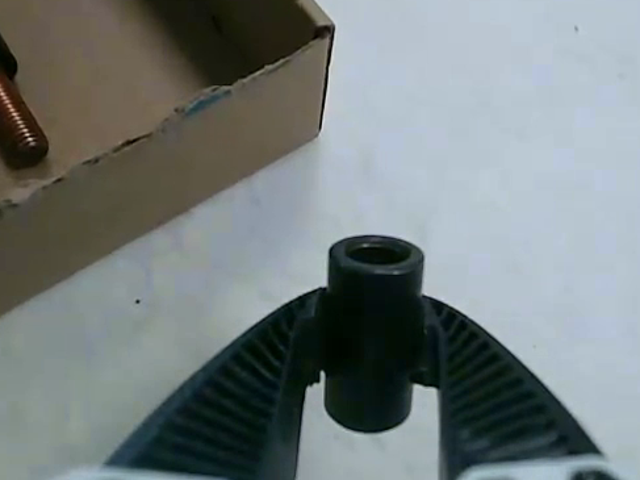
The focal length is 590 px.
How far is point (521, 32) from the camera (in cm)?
24.2
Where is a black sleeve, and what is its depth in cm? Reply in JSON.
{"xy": [376, 271], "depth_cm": 11.7}
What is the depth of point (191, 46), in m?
0.210
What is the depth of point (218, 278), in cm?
18.2
